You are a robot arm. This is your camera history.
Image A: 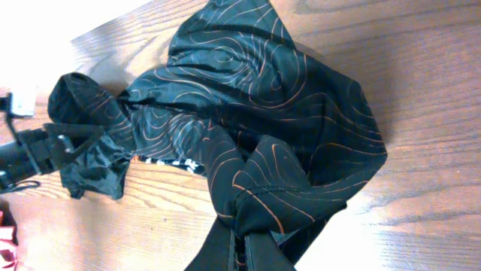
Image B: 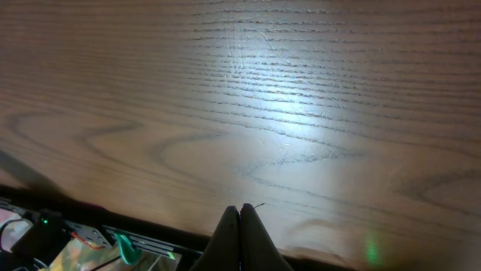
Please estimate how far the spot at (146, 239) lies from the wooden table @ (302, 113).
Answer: ~33.0 centimetres
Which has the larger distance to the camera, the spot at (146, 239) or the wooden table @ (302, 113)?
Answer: the spot at (146, 239)
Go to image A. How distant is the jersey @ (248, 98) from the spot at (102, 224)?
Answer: ~40.3 centimetres
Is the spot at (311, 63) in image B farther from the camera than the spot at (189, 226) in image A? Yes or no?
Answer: no
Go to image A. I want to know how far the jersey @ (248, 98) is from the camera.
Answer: ~31.3 centimetres
